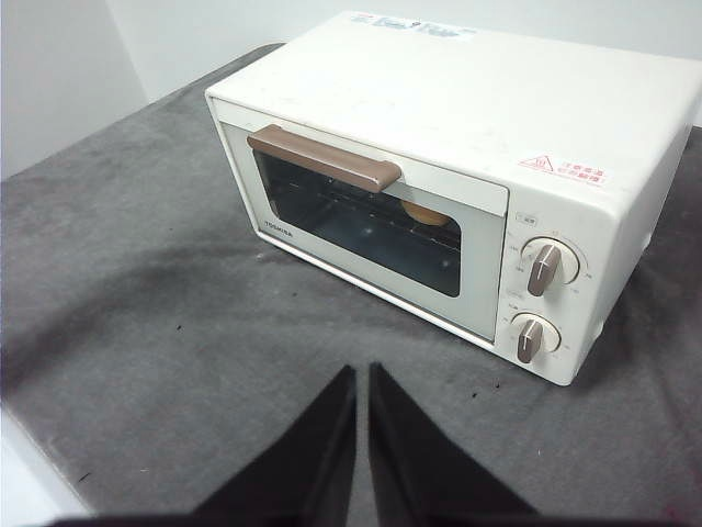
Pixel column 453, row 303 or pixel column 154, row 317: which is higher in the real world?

pixel column 453, row 303

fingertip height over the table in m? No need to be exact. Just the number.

0.28

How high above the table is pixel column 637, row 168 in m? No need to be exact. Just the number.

0.20

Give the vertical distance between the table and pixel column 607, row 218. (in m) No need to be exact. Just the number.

0.20

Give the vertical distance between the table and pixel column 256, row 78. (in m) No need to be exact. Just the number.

0.20

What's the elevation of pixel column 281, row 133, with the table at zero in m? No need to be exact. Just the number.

0.19

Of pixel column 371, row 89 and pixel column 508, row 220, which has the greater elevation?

pixel column 371, row 89

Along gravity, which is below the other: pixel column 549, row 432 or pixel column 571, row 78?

pixel column 549, row 432

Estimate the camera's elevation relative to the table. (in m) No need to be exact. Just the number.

0.38

